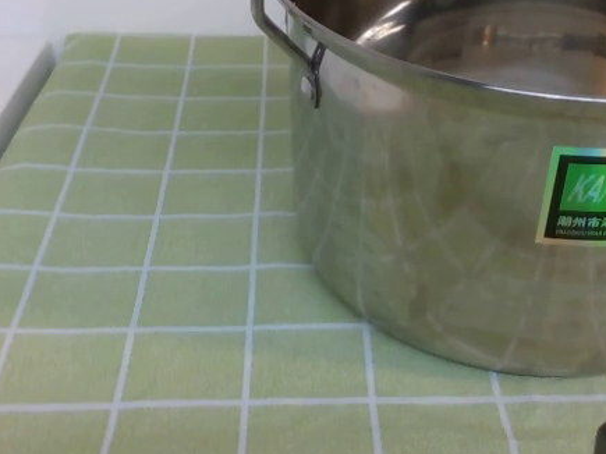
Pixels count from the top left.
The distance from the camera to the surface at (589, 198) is 26 centimetres.
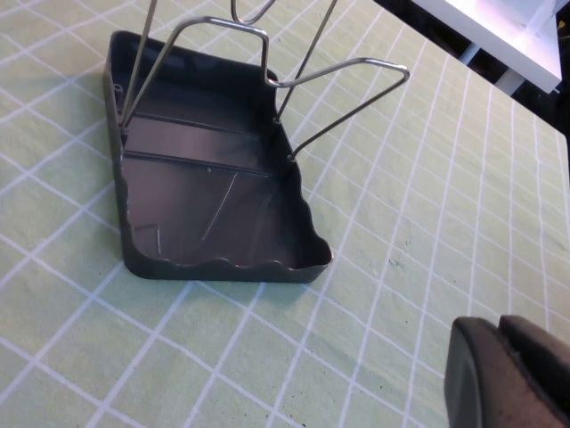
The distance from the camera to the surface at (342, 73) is 64 centimetres.
